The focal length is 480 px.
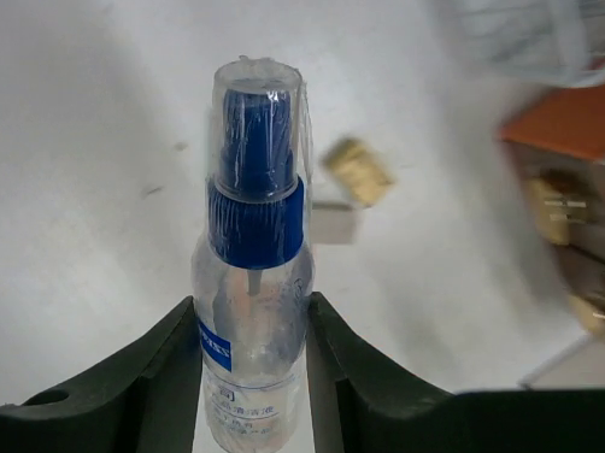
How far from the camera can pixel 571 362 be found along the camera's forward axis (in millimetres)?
360

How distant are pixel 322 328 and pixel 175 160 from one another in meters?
0.161

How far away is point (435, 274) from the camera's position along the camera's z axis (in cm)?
30.4

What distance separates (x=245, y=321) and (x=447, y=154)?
195 mm

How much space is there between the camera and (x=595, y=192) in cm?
22.7

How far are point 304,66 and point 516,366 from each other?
260 millimetres

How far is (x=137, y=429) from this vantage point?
0.231ft

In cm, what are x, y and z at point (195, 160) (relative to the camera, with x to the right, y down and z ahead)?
(-5.5, -3.4, 24.5)

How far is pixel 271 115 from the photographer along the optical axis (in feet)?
0.325

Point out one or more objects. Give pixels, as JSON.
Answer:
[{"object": "small clear spray bottle", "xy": [252, 207]}]

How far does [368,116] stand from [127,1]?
13.1 centimetres

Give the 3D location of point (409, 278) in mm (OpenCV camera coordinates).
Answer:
(66, 33, 300)

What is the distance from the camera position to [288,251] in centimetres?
11.7

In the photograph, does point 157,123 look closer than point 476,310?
Yes

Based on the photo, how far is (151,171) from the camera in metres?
0.241

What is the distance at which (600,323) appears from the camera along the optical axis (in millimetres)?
285

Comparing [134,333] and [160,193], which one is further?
[134,333]

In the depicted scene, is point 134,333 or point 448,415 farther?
point 134,333
